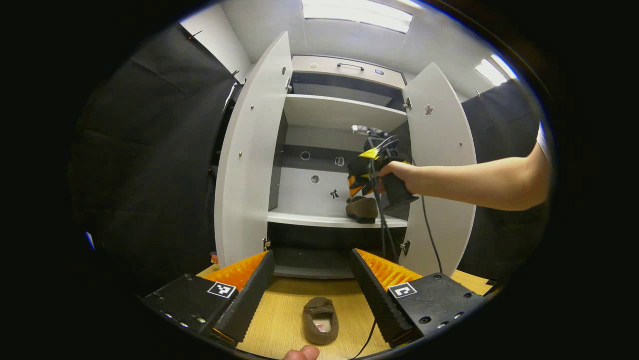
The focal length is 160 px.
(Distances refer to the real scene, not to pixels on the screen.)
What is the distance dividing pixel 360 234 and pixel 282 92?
2.381 feet

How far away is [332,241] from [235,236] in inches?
21.20

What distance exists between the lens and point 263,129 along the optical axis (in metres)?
0.333

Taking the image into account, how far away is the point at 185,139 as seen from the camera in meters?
0.596

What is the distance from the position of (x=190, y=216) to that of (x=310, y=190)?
27.02 inches

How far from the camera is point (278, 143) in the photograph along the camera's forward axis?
1.956 ft

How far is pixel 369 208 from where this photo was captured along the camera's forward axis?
46.7 cm

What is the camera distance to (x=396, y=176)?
0.268 metres

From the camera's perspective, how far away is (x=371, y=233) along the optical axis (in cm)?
68.8

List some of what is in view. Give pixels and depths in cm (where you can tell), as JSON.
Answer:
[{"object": "wooden floor", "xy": [279, 320]}, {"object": "cabinet", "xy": [259, 150], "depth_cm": 33.4}, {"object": "shelf", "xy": [306, 219], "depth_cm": 46.8}]

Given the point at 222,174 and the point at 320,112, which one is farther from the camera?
the point at 320,112

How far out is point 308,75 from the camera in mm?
521

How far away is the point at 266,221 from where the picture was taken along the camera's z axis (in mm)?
449

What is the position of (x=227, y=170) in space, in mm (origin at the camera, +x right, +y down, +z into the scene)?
(-126, -18, 195)

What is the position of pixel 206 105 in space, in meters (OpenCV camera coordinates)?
(-0.685, -0.528, 0.691)

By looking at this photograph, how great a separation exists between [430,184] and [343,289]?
1.660 ft

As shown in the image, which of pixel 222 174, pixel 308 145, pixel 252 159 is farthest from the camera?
pixel 308 145

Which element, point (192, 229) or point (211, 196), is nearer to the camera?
point (192, 229)
